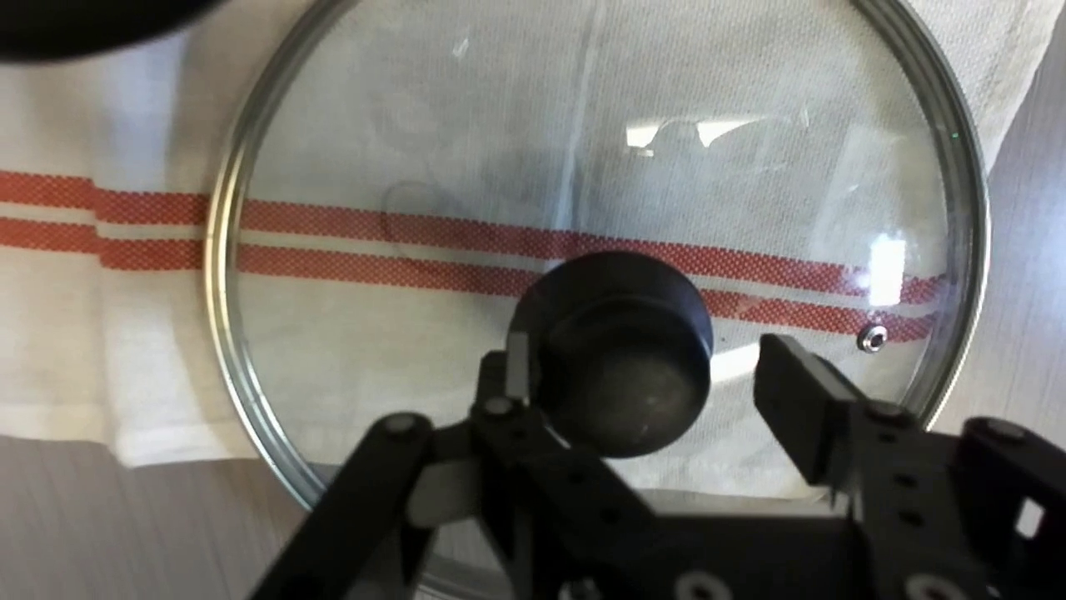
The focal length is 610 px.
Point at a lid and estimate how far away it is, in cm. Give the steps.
Location: (479, 140)
Endpoints: (208, 252), (984, 252)
Span in pixels = 984 - 208 = 776 px
True span ≈ 25.2 cm
Depth = focal length × true span / span in pixels = 610 × 25.2 / 776 = 19.8 cm
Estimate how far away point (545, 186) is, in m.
0.192
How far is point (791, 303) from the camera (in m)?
0.209
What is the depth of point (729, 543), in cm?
8.9
